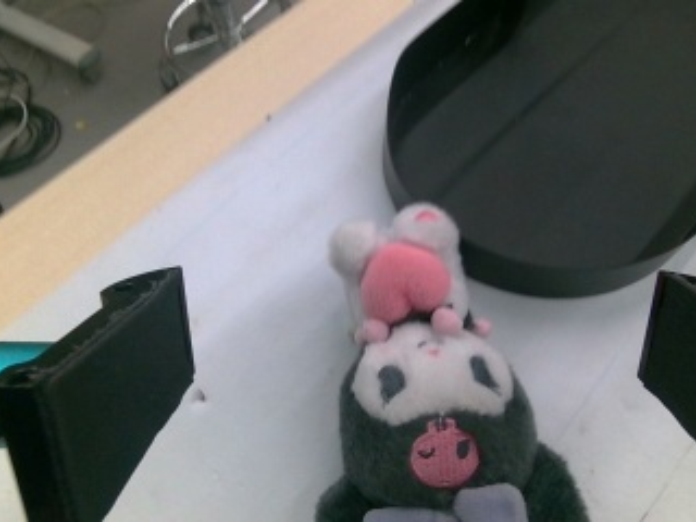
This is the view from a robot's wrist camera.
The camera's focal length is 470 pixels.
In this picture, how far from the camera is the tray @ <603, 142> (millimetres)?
229 millimetres
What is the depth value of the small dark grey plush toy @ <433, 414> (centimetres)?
13.1 centimetres
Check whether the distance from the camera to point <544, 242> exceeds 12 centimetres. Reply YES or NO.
YES
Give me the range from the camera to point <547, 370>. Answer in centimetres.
18.4 centimetres
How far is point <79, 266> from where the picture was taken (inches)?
10.0 inches
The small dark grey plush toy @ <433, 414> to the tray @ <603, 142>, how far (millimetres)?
175 millimetres
